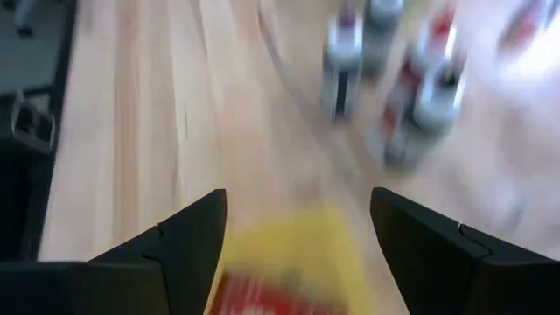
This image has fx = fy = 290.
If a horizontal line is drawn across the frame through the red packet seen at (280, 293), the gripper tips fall above it.
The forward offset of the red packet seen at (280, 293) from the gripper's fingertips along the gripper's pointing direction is 3.3 in.
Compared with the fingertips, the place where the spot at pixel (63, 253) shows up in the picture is lower.
